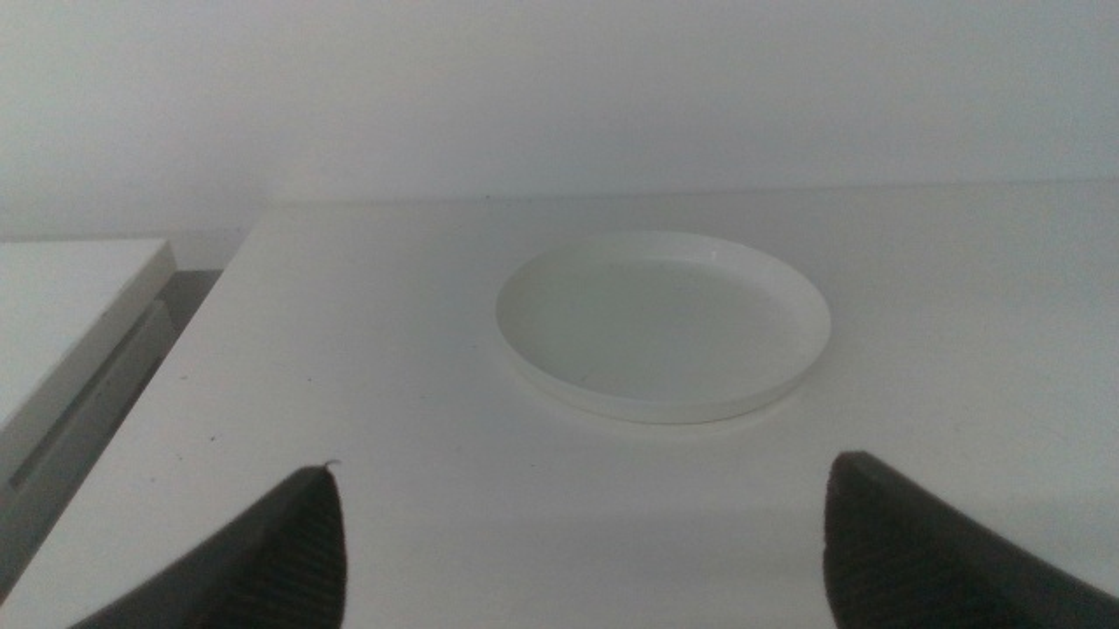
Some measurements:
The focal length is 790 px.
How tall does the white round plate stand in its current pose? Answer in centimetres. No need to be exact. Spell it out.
Two centimetres.
